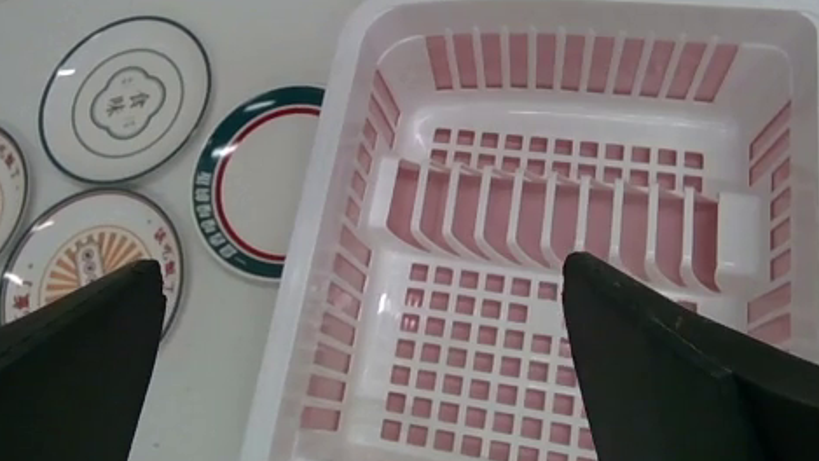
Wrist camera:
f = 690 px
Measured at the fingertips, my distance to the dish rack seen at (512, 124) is 17.4 inches.
